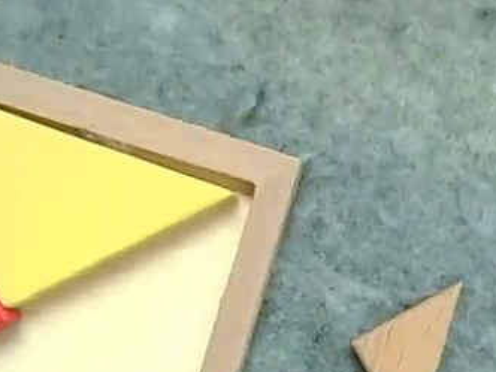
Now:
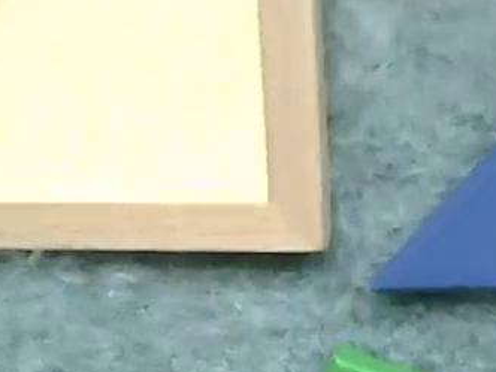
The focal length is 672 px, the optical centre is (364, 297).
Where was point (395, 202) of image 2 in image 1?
out of view
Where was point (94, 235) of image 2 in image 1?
out of view
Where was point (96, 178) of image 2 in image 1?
out of view
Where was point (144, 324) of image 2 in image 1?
out of view
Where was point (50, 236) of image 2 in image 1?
out of view
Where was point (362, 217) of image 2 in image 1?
out of view
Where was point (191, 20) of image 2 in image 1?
out of view
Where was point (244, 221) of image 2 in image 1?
out of view
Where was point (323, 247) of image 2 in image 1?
out of view
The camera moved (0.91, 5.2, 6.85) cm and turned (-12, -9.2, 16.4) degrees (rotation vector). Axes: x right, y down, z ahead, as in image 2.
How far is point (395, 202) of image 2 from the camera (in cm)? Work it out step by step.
Same point in image 1: out of view, so can't triangulate
Depth: about 13.0 cm
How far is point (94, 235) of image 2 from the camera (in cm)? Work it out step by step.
Same point in image 1: out of view, so can't triangulate
Depth: about 13.0 cm
